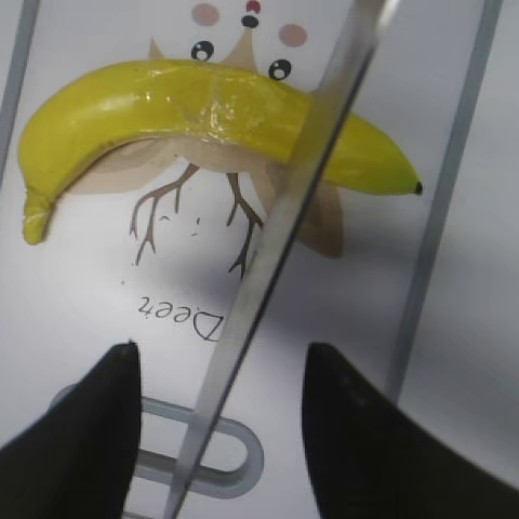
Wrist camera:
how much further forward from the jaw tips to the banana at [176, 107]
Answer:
About 125 millimeters
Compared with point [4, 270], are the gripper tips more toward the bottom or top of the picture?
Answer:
Bottom
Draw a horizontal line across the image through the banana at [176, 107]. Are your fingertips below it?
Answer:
Yes
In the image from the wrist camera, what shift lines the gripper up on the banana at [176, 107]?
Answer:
Left by 17 millimeters; up by 48 millimeters
